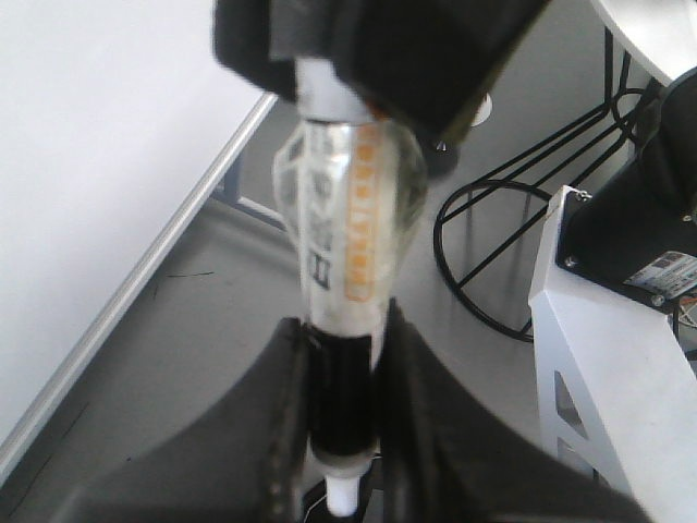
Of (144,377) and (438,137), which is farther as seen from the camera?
(144,377)

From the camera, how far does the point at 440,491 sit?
0.225 feet

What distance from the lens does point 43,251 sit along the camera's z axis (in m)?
0.332

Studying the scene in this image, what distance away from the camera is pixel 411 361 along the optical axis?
98mm

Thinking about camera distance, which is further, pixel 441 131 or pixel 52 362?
pixel 52 362

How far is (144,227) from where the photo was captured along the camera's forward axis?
404 mm

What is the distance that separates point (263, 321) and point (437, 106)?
3.463ft

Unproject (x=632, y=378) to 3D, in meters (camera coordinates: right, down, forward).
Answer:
(0.205, 0.103, 0.391)

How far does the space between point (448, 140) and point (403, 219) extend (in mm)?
21

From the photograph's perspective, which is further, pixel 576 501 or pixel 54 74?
pixel 54 74

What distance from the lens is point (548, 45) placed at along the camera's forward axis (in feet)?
6.145

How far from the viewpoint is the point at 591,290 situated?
40.7 cm

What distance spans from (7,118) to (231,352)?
31.27 inches

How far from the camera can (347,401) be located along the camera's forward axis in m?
0.105

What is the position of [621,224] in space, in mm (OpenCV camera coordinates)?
(188, -8, 371)

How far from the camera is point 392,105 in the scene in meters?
0.070

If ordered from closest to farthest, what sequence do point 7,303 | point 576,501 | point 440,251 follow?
point 576,501 → point 7,303 → point 440,251

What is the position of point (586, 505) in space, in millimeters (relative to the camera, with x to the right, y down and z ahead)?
(25, 29, 58)

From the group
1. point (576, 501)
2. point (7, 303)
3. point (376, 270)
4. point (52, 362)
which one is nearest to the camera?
point (576, 501)

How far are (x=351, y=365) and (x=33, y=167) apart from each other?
0.969 ft

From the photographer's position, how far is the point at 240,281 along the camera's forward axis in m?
1.122

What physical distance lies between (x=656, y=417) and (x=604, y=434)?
4.2 centimetres
